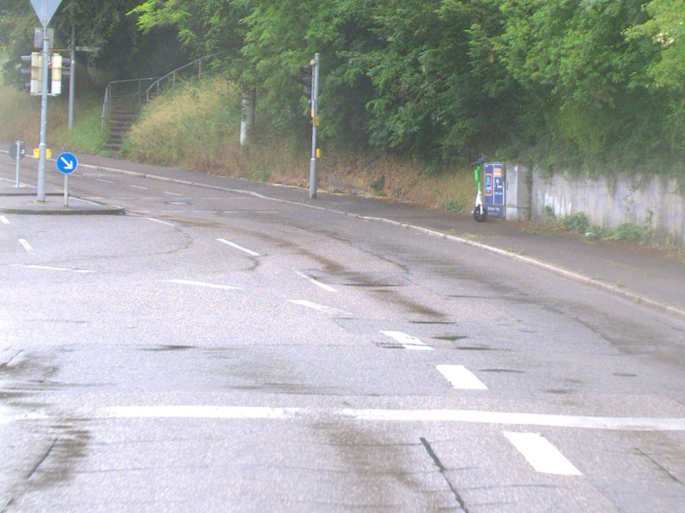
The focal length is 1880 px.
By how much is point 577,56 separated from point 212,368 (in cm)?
1612

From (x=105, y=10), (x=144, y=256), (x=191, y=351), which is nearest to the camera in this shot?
(x=191, y=351)

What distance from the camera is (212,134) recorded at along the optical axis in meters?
52.6

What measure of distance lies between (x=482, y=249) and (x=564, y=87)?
3943 millimetres

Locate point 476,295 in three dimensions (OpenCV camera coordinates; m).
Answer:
(1.57, 0.46, 22.03)

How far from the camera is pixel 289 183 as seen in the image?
153ft

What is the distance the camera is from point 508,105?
36516 millimetres

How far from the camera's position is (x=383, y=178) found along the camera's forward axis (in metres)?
44.6

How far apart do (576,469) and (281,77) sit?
3971 cm

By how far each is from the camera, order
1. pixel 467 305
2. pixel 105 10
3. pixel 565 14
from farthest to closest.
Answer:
pixel 105 10
pixel 565 14
pixel 467 305

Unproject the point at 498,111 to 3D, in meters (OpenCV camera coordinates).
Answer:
(3.08, -2.84, 36.91)

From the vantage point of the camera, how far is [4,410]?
1207cm

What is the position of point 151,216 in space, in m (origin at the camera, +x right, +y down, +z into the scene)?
(-3.61, -0.75, 35.66)

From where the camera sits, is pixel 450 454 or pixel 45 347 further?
pixel 45 347

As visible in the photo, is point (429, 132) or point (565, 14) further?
point (429, 132)

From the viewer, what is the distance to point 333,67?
4274 cm

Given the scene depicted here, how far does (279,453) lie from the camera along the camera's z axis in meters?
10.2

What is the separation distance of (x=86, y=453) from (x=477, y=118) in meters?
30.0

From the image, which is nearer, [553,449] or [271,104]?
[553,449]

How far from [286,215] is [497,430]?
85.5 ft

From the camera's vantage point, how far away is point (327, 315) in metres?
19.2

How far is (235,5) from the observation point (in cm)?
5051

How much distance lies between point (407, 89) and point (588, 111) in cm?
1160
